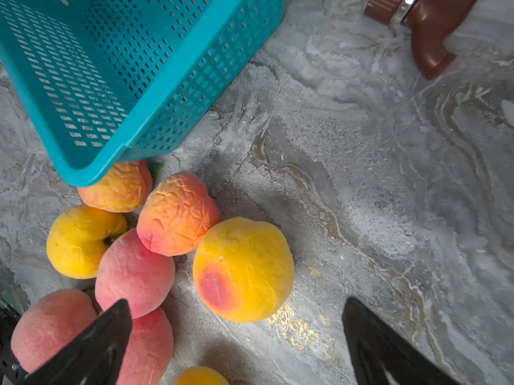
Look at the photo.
1. Compared with the jaws, is the brown tap fitting on the left or the right?
Confirmed: right.
2. In the tool frame, where vertically is the teal basket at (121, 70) compared with the gripper's line of pointing?
Move 9.1 cm up.
3. Left or right: where is the teal basket relative to the jaws?
Pretty sure it's left.
4. how far is the teal basket in front of gripper along the direction its pointing
Around 26.4 cm forward.
5. Along the gripper's pointing direction, would the brown tap fitting lie beyond a 20 cm advance?
No
